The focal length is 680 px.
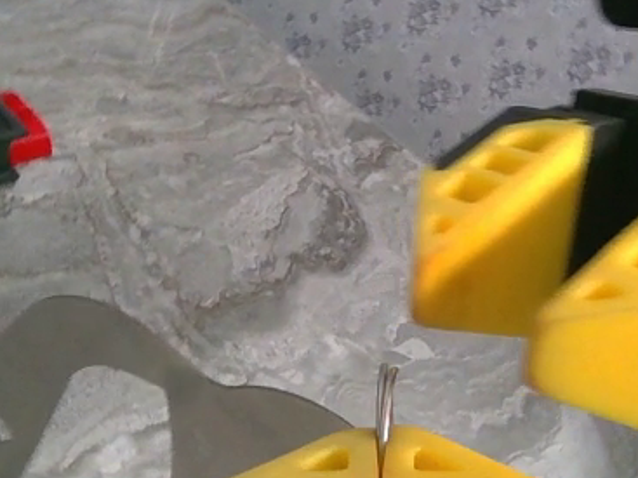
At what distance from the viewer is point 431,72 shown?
75.9 centimetres

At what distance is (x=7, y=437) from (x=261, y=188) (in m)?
0.279

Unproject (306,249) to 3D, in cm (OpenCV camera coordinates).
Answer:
(-0.9, 0.8, 54.5)

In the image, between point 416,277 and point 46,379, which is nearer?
point 416,277

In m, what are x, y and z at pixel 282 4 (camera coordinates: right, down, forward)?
(-0.044, -0.287, 0.829)

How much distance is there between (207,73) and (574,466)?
0.469 meters

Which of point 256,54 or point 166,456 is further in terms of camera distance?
point 256,54

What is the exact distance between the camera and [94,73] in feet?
1.910

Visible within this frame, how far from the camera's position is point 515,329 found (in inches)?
6.41

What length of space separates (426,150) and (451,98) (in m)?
0.072

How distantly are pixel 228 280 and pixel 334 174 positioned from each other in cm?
18.4

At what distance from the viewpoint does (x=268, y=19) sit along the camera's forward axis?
0.849m

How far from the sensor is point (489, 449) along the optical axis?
48.2 centimetres

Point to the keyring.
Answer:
[385, 407]

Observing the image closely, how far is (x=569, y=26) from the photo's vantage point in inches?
26.00

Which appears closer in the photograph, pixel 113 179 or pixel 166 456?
pixel 166 456

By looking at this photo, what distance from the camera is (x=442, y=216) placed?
145mm

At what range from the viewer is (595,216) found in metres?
0.173
